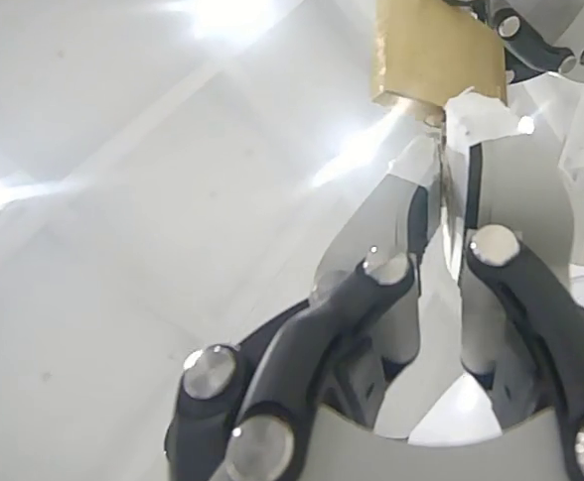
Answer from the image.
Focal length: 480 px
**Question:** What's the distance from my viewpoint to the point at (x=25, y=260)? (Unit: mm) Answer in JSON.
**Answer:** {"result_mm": 3392}

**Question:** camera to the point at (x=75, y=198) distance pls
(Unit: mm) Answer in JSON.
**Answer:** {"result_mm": 3399}

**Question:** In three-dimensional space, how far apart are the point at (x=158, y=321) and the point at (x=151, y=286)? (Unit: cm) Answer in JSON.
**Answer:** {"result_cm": 27.5}

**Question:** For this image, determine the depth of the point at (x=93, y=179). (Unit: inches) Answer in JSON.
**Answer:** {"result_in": 134.7}

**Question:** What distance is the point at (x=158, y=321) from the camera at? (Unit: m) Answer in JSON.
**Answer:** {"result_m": 3.778}

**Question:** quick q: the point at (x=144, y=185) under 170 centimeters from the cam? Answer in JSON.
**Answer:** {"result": false}

